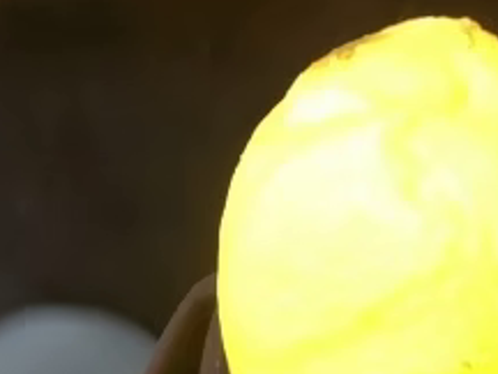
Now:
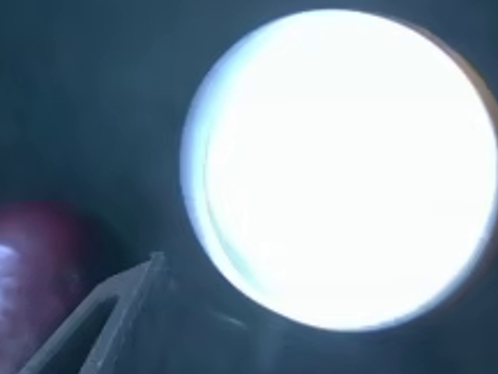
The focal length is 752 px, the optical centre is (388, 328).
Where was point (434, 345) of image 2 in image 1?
out of view
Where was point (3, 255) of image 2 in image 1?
out of view
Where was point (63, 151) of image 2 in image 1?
out of view
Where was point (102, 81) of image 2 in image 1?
out of view
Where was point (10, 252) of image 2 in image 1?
out of view
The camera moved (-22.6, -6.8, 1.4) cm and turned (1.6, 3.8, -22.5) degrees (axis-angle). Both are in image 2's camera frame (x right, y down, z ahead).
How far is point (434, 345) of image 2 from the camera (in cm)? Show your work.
Match in image 1: out of view, so can't triangulate
Estimated depth ≈ 23.5 cm
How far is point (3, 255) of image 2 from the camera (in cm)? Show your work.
Match in image 1: out of view, so can't triangulate
Estimated depth ≈ 20.7 cm
